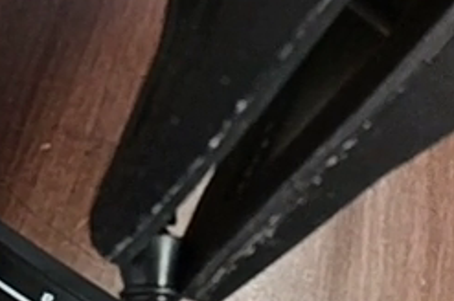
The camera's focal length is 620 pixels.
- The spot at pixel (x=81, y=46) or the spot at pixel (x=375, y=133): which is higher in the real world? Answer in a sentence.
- The spot at pixel (x=375, y=133) is higher.
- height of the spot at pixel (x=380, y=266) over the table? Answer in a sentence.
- It's 0 mm up.
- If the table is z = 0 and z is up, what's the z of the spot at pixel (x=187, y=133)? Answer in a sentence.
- Its height is 115 mm.
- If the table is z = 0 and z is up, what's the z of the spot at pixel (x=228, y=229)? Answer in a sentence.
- Its height is 105 mm.
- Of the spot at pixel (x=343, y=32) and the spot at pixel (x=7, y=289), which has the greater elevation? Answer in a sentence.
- It's the spot at pixel (x=343, y=32).
